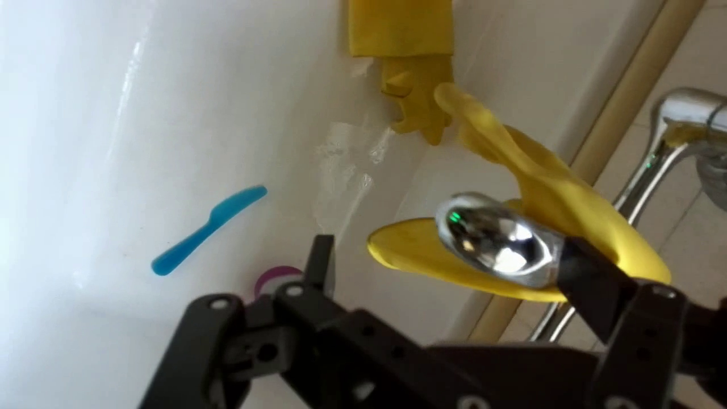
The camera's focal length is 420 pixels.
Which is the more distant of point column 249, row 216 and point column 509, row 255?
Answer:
point column 249, row 216
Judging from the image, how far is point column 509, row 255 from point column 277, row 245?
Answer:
42.4cm
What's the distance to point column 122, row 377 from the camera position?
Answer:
45.0cm
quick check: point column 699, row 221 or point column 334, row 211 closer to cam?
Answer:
point column 699, row 221
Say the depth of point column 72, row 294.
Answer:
48.9cm
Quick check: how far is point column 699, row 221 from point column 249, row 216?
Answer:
45.2cm
